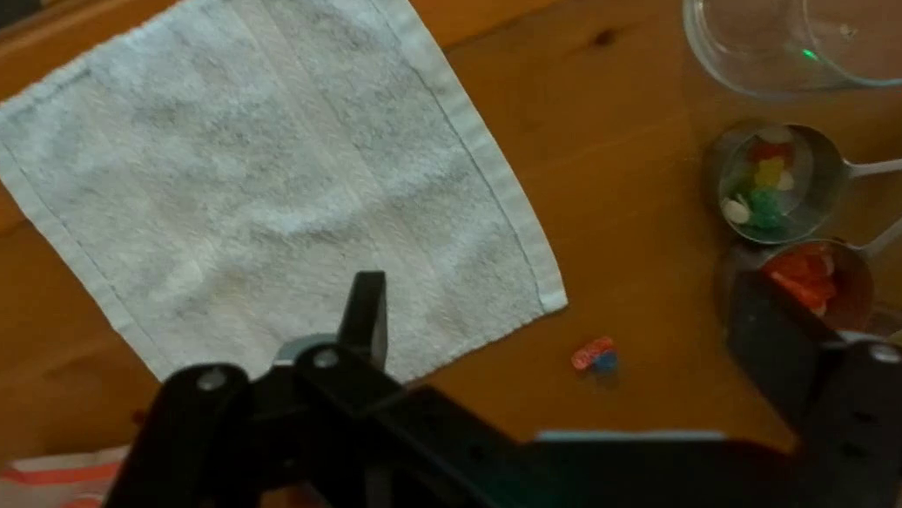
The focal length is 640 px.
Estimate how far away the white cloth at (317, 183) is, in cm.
34.8
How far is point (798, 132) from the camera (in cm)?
31.6
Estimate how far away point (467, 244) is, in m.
0.346
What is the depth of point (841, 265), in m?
0.333
